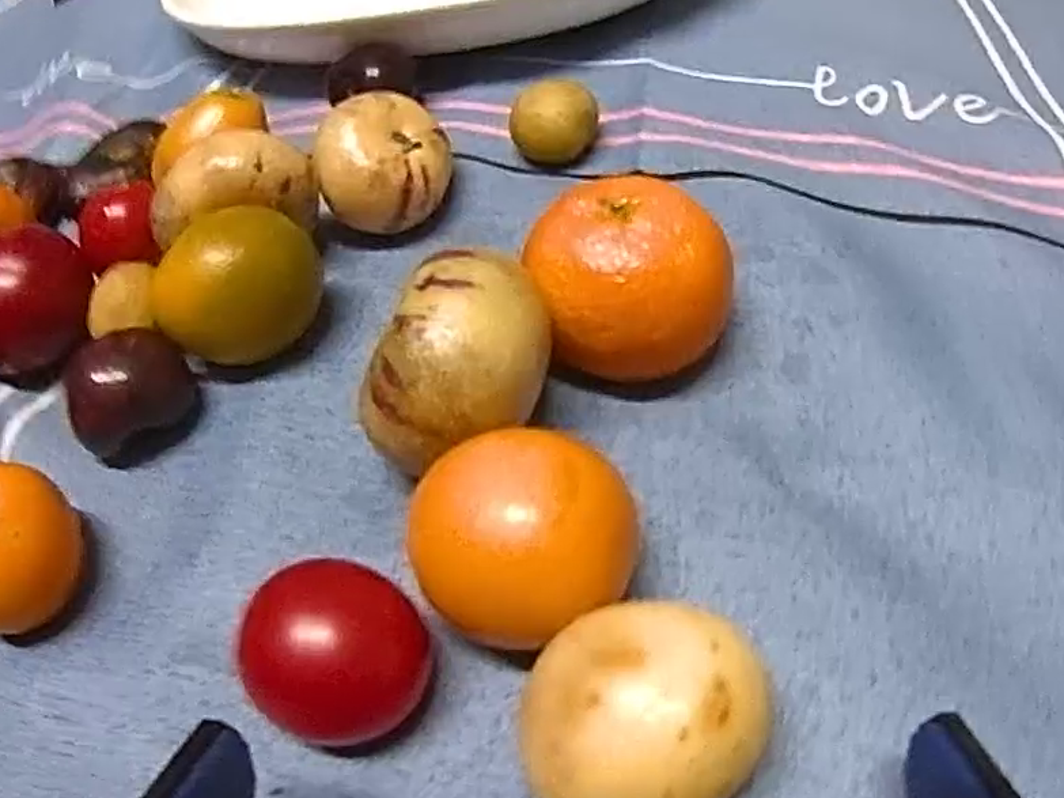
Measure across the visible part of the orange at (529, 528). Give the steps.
Actual span ~ 3.8 cm
Opposite edges: (423, 593), (620, 473)
Span in pixels = sqrt((620 - 423)**2 + (593 - 473)**2) = 231 px
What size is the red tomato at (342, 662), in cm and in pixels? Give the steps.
Actual span ~ 3.3 cm
Opposite edges: (263, 584), (406, 726)
Span in pixels = sqrt((406 - 263)**2 + (726 - 584)**2) = 202 px
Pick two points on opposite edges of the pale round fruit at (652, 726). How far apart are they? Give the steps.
Actual span ~ 3.7 cm
Opposite edges: (517, 726), (772, 726)
Span in pixels = 772 - 517 = 255 px
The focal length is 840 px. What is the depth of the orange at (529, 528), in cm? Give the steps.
Depth = focal length * actual span / span in pixels = 840 * 3.8 / 231 = 13.8 cm
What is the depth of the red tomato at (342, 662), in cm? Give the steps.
Depth = focal length * actual span / span in pixels = 840 * 3.3 / 202 = 13.7 cm
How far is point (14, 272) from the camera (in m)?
0.18
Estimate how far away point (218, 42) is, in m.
0.26
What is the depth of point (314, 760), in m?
0.14
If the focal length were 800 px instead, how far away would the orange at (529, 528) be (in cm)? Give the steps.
Depth = focal length * actual span / span in pixels = 800 * 3.8 / 231 = 13.2 cm
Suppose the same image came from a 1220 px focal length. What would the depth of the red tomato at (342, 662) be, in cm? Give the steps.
Depth = focal length * actual span / span in pixels = 1220 * 3.3 / 202 = 19.9 cm
